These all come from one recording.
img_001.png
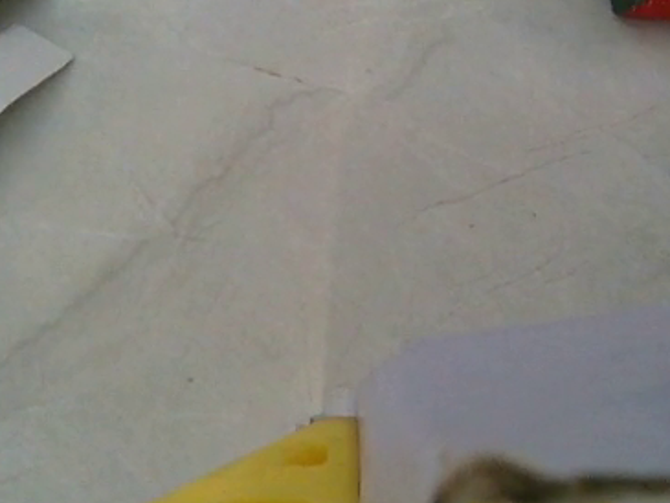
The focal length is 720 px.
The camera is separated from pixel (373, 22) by 0.261 meters.
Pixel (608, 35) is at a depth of 0.266 meters.
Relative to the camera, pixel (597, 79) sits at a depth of 0.255 meters.
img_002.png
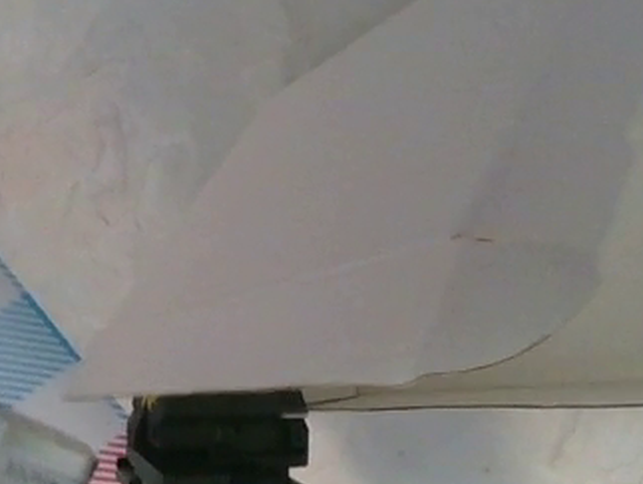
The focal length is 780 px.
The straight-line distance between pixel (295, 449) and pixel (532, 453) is 0.137 meters.
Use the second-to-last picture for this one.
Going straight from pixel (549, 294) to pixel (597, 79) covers 0.091 meters.
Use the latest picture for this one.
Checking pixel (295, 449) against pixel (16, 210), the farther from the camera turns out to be pixel (16, 210).
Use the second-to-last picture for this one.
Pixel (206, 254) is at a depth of 0.214 meters.
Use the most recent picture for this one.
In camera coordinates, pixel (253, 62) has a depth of 0.375 meters.
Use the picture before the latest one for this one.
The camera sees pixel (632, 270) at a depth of 0.221 meters.
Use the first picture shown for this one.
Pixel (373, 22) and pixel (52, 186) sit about 0.126 meters from each other.
